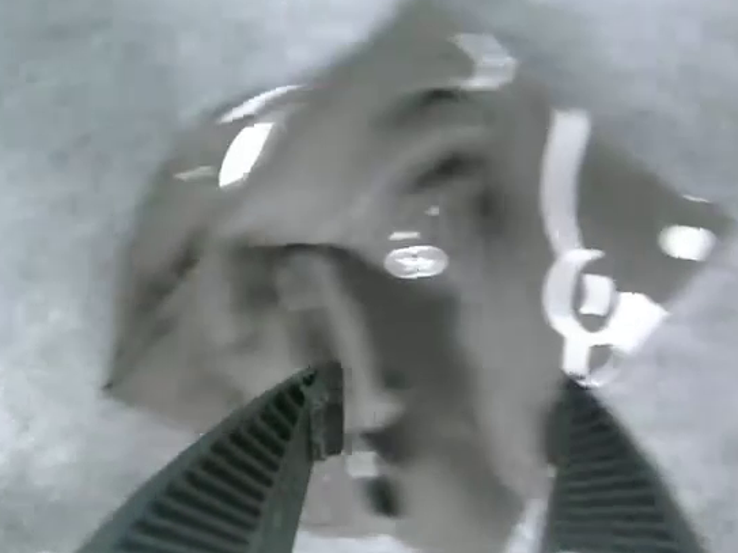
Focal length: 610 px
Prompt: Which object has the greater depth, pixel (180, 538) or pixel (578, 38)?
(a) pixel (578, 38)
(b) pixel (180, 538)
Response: (a)

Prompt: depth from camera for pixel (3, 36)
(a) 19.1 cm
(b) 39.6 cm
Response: (a)

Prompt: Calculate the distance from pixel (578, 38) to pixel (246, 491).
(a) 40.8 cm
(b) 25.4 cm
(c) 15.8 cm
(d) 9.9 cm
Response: (c)

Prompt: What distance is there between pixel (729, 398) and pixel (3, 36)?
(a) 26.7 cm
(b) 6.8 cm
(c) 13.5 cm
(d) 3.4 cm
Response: (a)

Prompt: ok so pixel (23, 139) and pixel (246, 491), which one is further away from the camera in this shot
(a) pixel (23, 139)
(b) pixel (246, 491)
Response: (a)

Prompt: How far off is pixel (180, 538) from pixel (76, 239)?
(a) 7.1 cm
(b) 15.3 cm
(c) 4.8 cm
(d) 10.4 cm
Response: (b)

